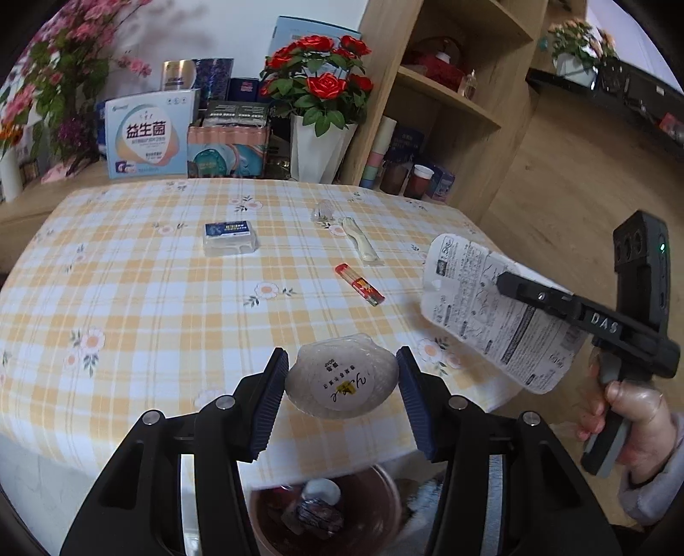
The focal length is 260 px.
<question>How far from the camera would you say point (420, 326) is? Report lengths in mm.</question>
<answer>Looks like 357 mm.</answer>
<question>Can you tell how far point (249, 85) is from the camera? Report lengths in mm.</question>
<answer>593 mm from the camera.</answer>
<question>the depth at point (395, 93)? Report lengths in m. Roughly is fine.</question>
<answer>Estimated at 0.78 m.</answer>
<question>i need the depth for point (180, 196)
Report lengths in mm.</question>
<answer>441 mm.</answer>
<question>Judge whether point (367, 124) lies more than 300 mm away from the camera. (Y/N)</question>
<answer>Y</answer>
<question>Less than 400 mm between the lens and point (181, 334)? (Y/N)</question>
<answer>Y</answer>
